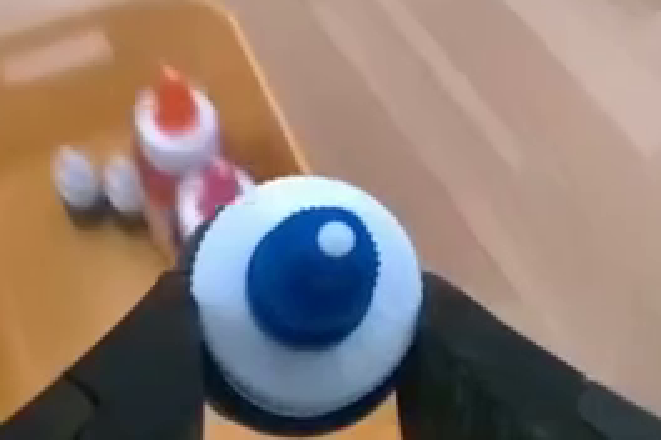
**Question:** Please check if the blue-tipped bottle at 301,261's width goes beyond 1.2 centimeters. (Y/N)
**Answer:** Y

